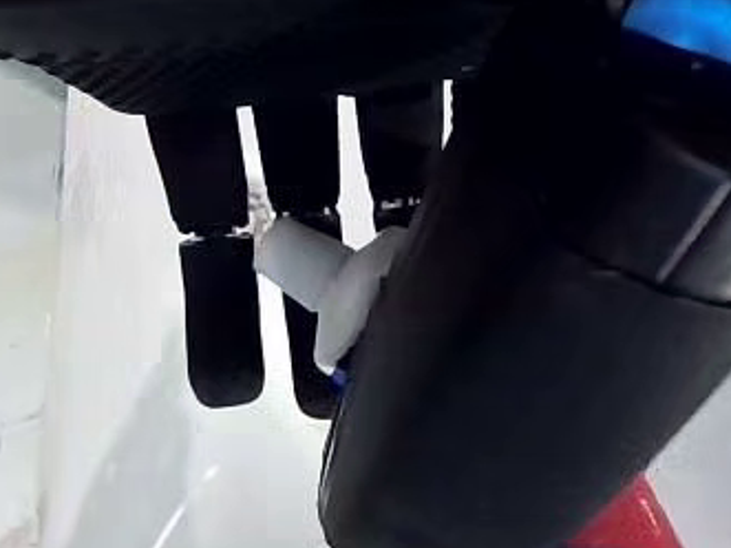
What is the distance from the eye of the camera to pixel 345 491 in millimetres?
78

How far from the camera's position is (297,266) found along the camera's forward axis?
0.446ft

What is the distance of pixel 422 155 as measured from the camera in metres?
0.130

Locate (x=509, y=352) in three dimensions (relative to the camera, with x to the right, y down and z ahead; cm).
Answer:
(1.2, 0.7, 5.8)

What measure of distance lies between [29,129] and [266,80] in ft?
0.390

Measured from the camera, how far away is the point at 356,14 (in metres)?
0.061

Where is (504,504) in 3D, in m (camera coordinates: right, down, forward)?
(0.015, 0.025, 0.071)

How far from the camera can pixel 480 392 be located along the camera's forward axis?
62mm

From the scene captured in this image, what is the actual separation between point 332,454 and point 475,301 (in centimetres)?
3.3

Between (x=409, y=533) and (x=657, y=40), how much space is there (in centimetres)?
5.7

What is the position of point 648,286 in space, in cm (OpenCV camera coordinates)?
(2.1, 0.1, 5.0)

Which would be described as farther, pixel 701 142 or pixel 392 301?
pixel 392 301

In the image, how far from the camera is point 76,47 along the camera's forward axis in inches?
2.54

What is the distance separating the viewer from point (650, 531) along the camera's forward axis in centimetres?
9.7

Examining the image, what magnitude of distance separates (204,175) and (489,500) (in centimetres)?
8.7

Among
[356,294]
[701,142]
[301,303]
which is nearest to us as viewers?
[701,142]

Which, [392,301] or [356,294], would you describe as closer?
[392,301]

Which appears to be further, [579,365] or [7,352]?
[7,352]

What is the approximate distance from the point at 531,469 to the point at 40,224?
160 mm

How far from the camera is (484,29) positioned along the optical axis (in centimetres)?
6.8

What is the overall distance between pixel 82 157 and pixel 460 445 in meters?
0.157

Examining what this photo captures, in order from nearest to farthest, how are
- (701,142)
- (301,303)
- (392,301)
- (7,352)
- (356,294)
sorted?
(701,142) < (392,301) < (356,294) < (301,303) < (7,352)

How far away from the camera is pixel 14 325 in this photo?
0.608 ft
